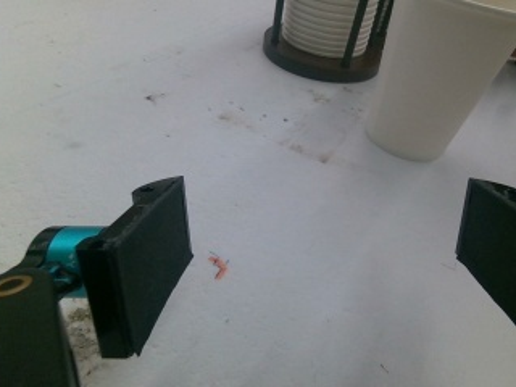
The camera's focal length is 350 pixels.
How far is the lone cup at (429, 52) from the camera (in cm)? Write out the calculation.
True size ≈ 6.1 cm
Endpoints: (390, 24), (483, 91)
Size in the image = sqrt((483 - 390)^2 + (91 - 24)^2) = 115 px
Distance = focal length * true size / size in the image = 350 * 6.1 / 115 = 18.6 cm
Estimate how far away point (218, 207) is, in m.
0.17
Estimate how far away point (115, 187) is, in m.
0.17
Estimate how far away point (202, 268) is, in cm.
14.1
